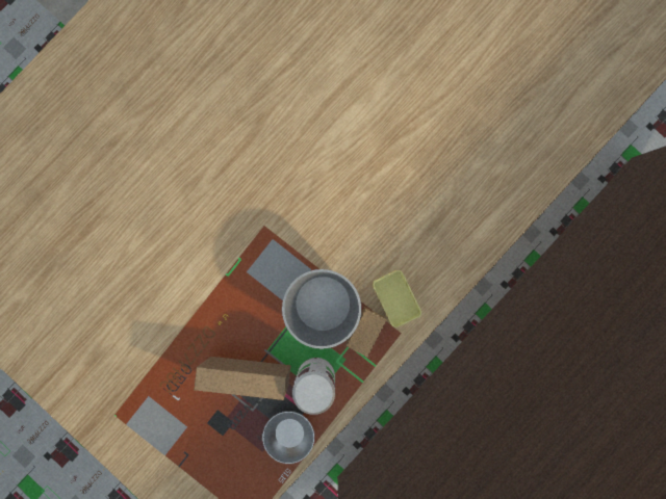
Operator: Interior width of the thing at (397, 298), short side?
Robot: 0.05 m
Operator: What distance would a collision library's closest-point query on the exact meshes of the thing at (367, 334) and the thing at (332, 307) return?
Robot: 0.01 m
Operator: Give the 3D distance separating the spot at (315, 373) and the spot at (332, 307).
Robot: 0.15 m
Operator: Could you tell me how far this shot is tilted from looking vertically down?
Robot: 1°
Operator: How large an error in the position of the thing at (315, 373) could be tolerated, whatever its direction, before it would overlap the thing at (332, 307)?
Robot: 0.03 m
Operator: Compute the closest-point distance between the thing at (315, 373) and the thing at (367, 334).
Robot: 0.05 m
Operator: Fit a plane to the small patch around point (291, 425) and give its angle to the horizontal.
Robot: 1°
